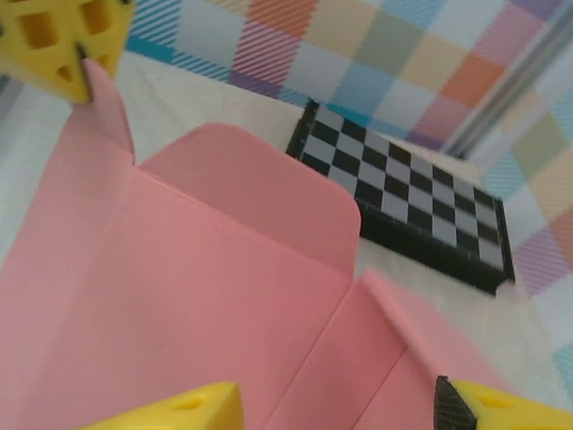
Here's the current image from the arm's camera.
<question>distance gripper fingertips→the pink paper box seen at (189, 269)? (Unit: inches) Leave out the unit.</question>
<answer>4.1</answer>
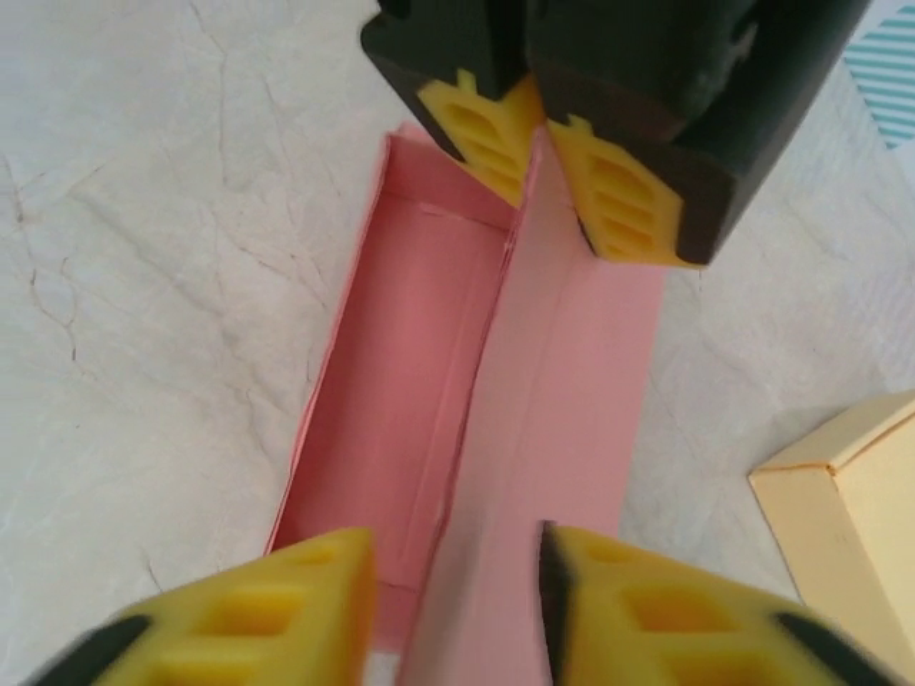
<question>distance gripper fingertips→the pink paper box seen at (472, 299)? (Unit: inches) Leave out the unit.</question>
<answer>6.0</answer>
